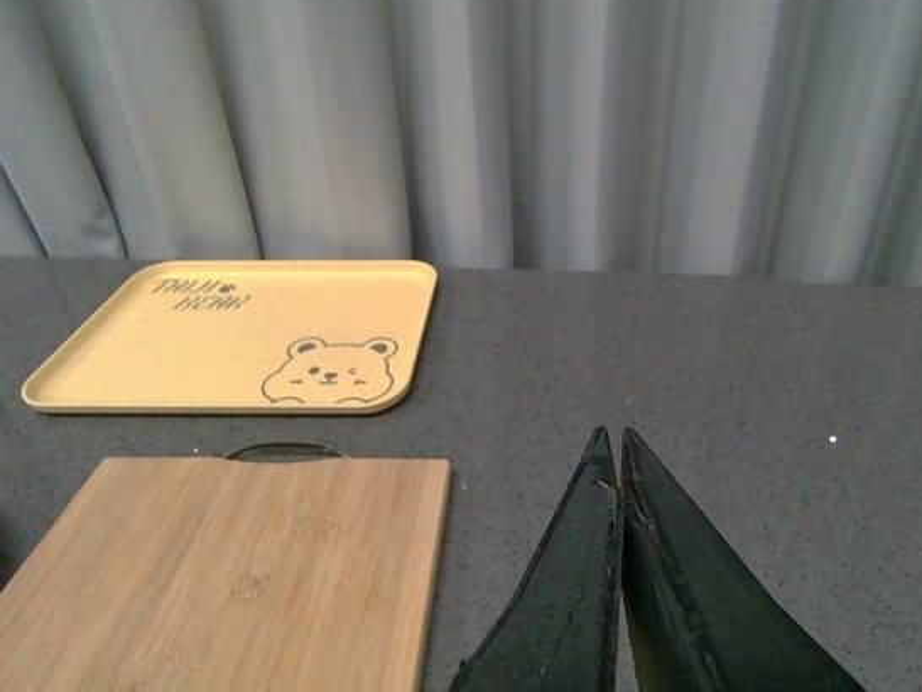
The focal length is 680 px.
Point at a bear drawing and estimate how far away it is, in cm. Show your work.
Pixel: (325, 372)
Edge pixels: (274, 371), (389, 371)
Apparent size = 389 - 274 = 115 px
True size ≈ 9.6 cm
Distance from the camera = focal length × true size / apparent size = 680 × 9.6 / 115 = 56.8 cm
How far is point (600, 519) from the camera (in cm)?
7.8
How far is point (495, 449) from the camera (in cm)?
48.4
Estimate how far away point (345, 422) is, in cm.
50.9
